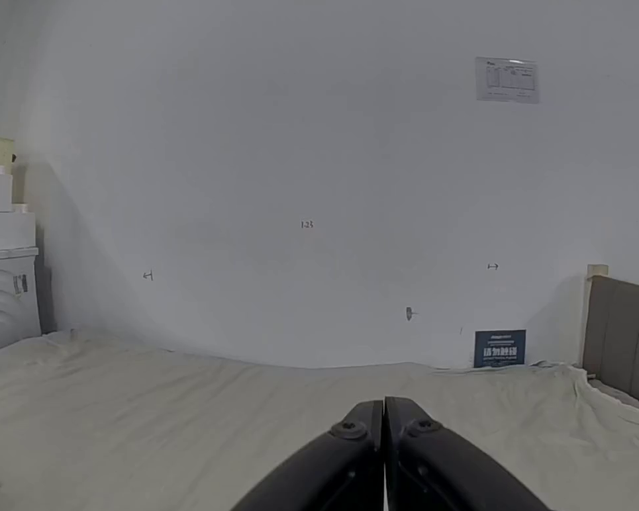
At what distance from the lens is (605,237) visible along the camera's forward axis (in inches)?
39.74

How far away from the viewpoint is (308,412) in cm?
86.4

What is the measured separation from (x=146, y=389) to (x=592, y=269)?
54.04 inches

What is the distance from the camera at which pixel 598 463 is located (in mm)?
486

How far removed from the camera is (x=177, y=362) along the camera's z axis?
1188 millimetres

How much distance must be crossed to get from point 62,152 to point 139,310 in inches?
32.81

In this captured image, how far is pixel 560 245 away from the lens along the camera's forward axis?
3.448ft

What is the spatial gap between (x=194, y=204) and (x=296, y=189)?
0.391m

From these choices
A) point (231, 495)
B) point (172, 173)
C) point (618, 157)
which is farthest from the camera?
point (172, 173)

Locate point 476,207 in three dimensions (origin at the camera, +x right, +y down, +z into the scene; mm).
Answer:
(493, -152, 1108)

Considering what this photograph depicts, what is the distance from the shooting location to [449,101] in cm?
110.3

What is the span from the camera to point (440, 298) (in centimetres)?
115.1

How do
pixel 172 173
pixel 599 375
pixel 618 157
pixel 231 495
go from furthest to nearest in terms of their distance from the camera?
pixel 172 173, pixel 618 157, pixel 599 375, pixel 231 495

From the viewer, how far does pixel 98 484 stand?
0.523m

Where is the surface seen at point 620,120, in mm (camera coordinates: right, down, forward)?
(1034, -478, 964)

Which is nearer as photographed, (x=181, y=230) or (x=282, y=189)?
(x=282, y=189)

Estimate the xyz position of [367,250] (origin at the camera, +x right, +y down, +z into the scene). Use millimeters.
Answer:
(153, -16, 1193)

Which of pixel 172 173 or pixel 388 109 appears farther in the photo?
pixel 172 173

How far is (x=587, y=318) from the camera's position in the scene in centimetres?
95.2

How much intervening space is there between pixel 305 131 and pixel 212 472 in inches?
40.04

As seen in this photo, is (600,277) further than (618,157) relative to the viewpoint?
No

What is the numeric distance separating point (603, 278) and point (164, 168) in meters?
1.541

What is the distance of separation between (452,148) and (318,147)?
1.440ft
